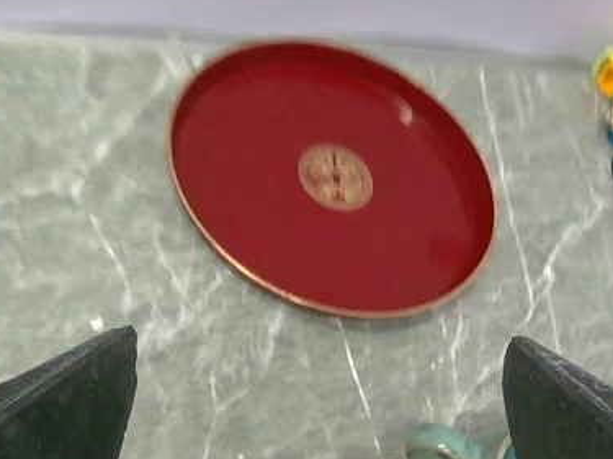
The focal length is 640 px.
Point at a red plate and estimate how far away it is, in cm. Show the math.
Location: (322, 172)
Edges: (184, 96), (479, 264)
Apparent size = √((479 - 184)² + (264 - 96)²) = 339 px
Real size ≈ 29.8 cm
Depth = focal length × real size / apparent size = 640 × 29.8 / 339 = 56.3 cm
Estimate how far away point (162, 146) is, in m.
0.537
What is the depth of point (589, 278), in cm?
63.3
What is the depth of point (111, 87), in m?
0.550
